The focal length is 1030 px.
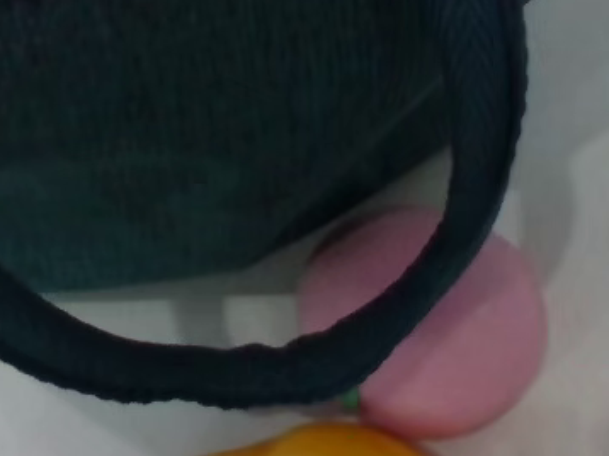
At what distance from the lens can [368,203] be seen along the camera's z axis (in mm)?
324

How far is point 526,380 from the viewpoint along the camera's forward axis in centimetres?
27.1

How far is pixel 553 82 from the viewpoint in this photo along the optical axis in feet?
1.103

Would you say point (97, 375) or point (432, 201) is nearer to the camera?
point (97, 375)

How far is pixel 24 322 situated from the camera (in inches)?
7.30

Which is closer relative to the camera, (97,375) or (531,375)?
(97,375)

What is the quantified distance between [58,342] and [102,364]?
0.010 metres

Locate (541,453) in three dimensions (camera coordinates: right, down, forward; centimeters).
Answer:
(6.4, 6.1, 27.9)

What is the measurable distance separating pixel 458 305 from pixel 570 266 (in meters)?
0.056

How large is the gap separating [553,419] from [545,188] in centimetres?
7.4

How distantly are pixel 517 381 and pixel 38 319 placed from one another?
134 millimetres

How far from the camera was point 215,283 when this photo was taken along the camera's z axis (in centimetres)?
32.4

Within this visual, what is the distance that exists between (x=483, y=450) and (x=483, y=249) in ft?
0.181

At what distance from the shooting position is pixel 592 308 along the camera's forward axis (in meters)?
0.298

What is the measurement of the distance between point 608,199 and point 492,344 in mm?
76

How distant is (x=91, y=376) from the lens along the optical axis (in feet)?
0.639

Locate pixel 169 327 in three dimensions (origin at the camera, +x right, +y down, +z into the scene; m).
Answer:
(-0.043, 0.031, 0.323)

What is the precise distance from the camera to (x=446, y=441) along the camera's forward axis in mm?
282

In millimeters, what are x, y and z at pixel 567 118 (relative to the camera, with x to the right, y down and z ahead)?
(83, -35, 329)

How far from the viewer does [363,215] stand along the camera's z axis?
0.320 m
